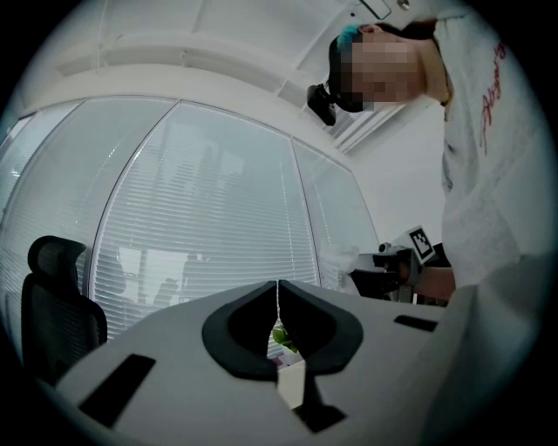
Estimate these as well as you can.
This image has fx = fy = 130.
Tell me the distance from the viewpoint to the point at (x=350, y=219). 117.4 cm
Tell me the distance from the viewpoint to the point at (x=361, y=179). 177.8 cm
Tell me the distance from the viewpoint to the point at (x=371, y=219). 148.6 cm
